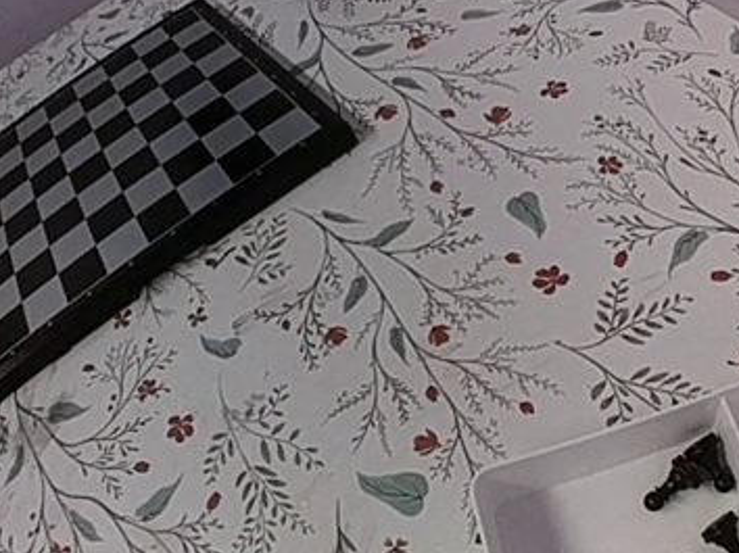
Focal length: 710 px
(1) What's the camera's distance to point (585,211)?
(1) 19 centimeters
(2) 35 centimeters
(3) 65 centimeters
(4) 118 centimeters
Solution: 2
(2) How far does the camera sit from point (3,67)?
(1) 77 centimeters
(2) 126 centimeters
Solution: 1
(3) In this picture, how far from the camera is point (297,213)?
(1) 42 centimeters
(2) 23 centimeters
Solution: 1
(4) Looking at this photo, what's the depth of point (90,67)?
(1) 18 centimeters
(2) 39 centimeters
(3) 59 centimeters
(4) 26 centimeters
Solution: 3
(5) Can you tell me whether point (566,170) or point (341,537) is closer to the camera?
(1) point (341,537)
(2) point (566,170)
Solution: 1
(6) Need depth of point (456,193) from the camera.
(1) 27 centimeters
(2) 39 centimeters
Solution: 2
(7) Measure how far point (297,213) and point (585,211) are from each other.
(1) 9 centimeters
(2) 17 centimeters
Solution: 2
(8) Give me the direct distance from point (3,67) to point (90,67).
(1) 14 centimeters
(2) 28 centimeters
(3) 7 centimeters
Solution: 2
